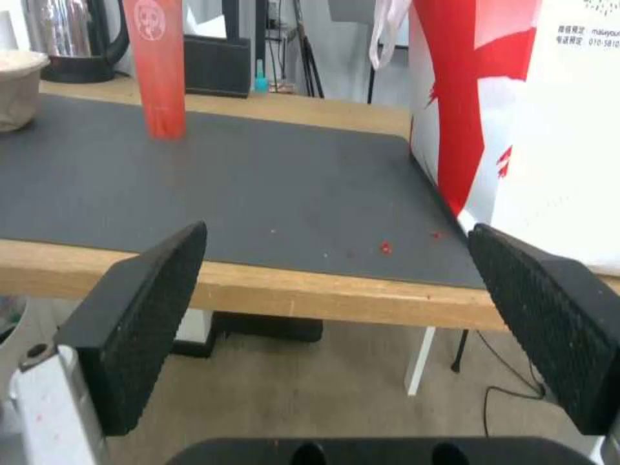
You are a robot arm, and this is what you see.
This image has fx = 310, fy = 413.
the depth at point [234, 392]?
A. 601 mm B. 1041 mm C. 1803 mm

B. 1041 mm

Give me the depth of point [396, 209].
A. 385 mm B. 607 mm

A. 385 mm

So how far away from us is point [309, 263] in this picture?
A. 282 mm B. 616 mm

A. 282 mm

